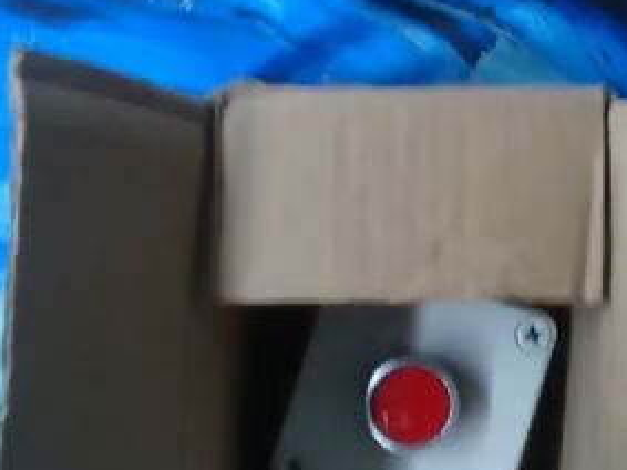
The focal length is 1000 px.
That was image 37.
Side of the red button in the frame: right.
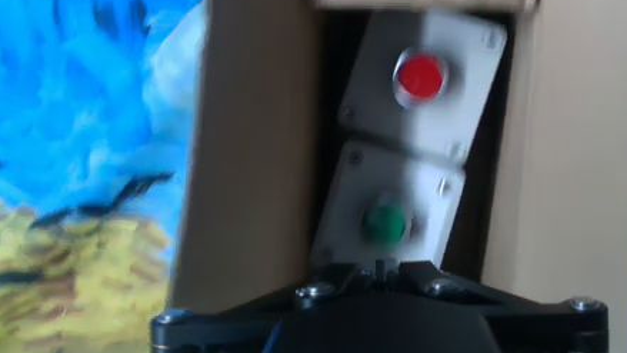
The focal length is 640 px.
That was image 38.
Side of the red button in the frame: right.
